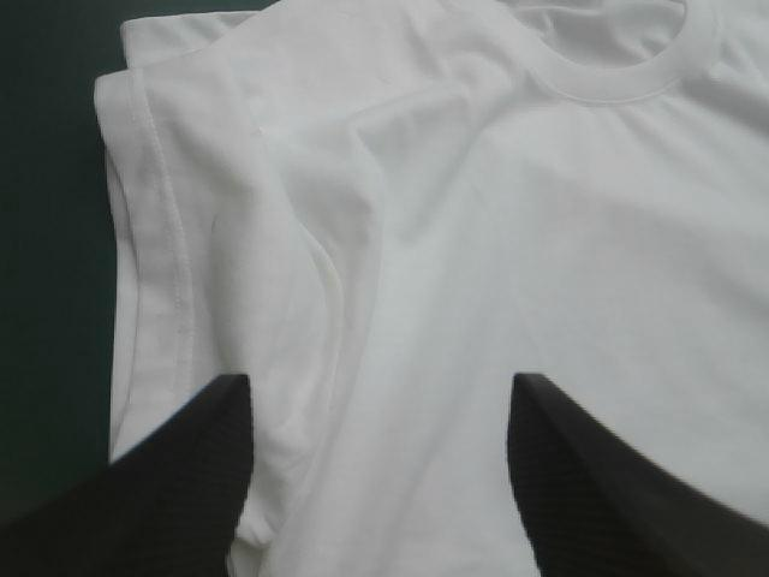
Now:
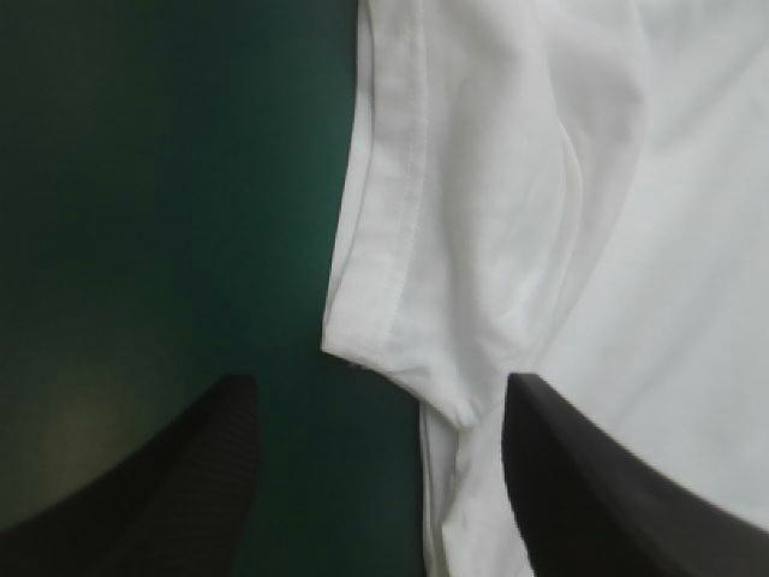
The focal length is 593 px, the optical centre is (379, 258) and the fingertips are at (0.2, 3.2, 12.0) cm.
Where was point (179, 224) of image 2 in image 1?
out of view
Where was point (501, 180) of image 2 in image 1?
[259, 301]
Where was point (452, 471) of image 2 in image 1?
out of view
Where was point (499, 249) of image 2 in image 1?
[269, 364]
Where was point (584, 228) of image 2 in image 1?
[347, 325]
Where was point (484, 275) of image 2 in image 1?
[258, 392]
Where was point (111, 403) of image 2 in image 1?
out of view
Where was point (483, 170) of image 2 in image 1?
[241, 294]
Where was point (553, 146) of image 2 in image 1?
[302, 261]
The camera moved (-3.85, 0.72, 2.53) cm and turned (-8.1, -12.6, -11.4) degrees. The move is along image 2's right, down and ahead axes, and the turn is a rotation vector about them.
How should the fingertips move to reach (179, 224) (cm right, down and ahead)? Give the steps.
In image 1: out of view, so can't triangulate
Depth by eye ≈ 23.1 cm
Right of the camera = (x - centre x) * depth / focal length = (179 - 379) * 23.1 / 593 = -7.8 cm
Down from the camera = (y - centre y) * depth / focal length = (224 - 258) * 23.1 / 593 = -1.3 cm
Offset = (right, down, depth) - fingertips = (-7.8, -1.3, 23.1) - (0.2, 3.2, 12.0) = (-8.0, -4.5, 11.1) cm
Between the fingers? no
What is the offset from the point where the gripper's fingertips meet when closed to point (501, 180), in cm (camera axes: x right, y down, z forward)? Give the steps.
In image 1: (259, 301)
Lens distortion: small
Corrected for the turn = (259, 301) rotated by (8.1, 12.6, 11.4) degrees = (393, 206)
Parallax in x = 393 - 501 = -108 px
Pixels from centre = 393 - 379 = 14 px
Depth = (focal length * move right - pixels from centre * move ahead) / parallax = (593 * (-3.85) - 14 * 2.53) / (-108) = (-2283.05 - 35.42) / (-108) = -2318.47 / (-108) = 21.5 cm
Right of the camera = (x - centre x) * depth / focal length = (501 - 379) * 21.5 / 593 = 4.4 cm
Down from the camera = (y - centre y) * depth / focal length = (180 - 258) * 21.5 / 593 = -2.8 cm
Offset = (right, down, depth) - fingertips = (4.4, -2.8, 21.5) - (0.2, 3.2, 12.0) = (4.2, -6.0, 9.5) cm
Between the fingers? no
